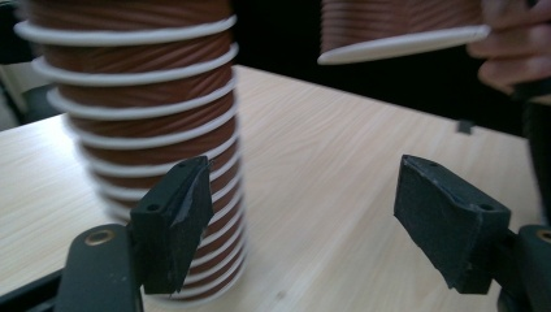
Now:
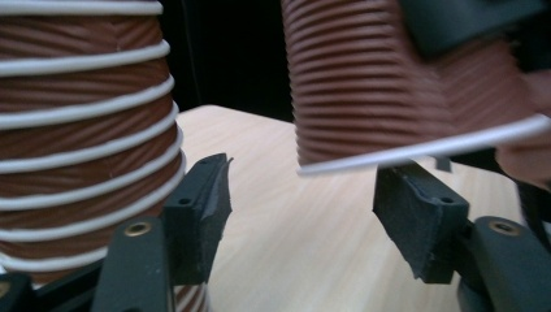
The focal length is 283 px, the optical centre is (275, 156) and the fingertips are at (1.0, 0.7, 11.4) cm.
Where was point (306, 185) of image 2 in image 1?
[328, 141]
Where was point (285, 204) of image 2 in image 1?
[310, 156]
